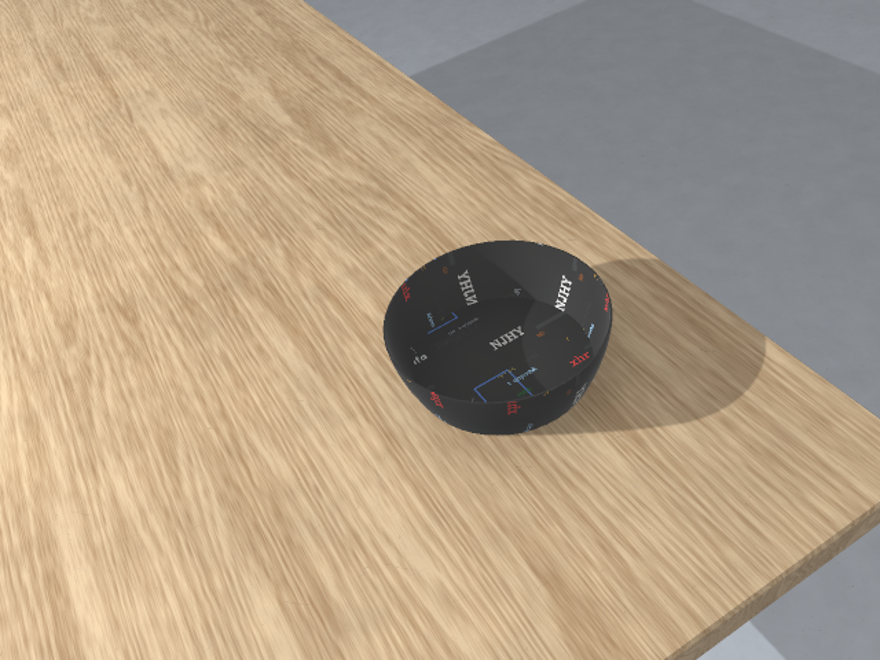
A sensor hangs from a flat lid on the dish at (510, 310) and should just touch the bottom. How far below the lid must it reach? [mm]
45

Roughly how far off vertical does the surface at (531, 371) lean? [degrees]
90

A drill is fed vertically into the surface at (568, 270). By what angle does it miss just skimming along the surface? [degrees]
10

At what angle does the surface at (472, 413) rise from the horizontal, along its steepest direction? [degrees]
80

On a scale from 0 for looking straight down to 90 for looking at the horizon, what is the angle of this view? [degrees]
45

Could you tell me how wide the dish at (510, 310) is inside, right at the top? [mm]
146

